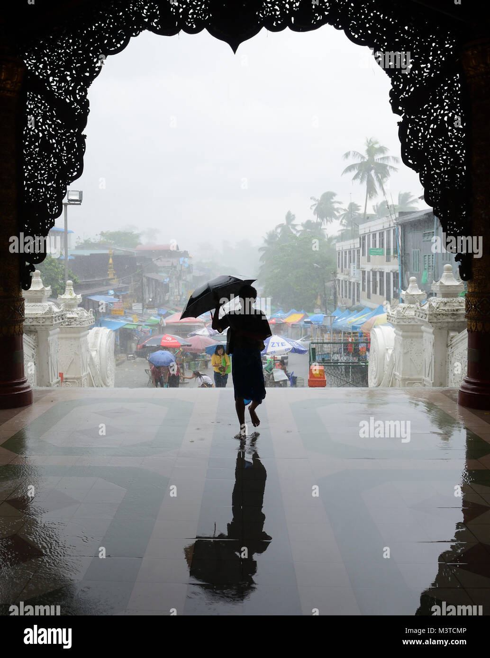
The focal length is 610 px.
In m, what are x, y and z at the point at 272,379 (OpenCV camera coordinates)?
(0.87, 1.60, 19.09)

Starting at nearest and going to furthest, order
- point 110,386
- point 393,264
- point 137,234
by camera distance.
point 110,386 → point 393,264 → point 137,234

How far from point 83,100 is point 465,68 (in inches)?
151

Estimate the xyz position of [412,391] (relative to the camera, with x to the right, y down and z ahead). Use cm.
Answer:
(196, 73, 708)

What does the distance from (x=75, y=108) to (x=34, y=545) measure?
460 cm

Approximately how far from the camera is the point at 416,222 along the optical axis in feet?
77.8

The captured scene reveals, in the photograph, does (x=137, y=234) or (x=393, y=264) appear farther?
(x=137, y=234)

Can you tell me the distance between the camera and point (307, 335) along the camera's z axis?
34.8 meters

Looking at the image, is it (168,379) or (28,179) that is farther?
(168,379)

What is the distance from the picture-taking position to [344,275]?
36469 mm

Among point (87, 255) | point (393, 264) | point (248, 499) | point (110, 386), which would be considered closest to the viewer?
point (248, 499)

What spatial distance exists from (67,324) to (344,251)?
1097 inches

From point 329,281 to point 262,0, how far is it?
1379 inches

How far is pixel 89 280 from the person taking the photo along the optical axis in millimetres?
37344

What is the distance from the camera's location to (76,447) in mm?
4926

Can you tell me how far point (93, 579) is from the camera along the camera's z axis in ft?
9.42

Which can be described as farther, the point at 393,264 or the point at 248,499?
the point at 393,264

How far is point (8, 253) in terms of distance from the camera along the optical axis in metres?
6.15

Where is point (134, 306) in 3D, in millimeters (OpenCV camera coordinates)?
(-7101, -1481, 39156)

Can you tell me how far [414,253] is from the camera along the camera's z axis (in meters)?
24.2

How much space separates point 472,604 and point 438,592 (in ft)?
0.49

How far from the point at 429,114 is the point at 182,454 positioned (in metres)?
4.15

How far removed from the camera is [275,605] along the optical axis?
8.64ft
